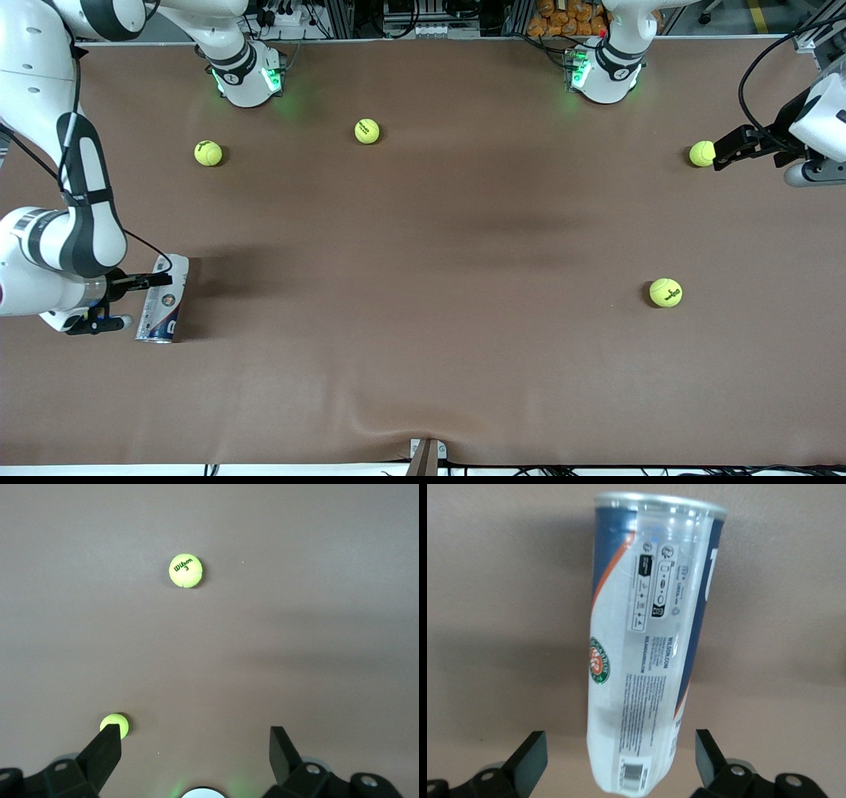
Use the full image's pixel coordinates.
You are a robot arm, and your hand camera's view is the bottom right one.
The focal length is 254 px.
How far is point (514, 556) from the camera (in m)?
0.20
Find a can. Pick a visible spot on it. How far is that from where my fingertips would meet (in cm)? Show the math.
Where the fingertips would meet: at (621, 733), depth ≈ 16.4 cm
Can: at (649, 648), depth ≈ 14.4 cm
Forward = object depth - fingertip depth = 14.4 - 16.4 = -2.0 cm
Right of the fingertips ≈ 1.7 cm
Down from the fingertips ≈ -5.6 cm
Total distance = sqrt(forward^2 + right^2 + down^2) = sqrt((-2.0)^2 + 1.7^2 + (-5.6)^2) = 6.2 cm
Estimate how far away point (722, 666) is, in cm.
21.9
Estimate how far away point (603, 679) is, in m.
0.16
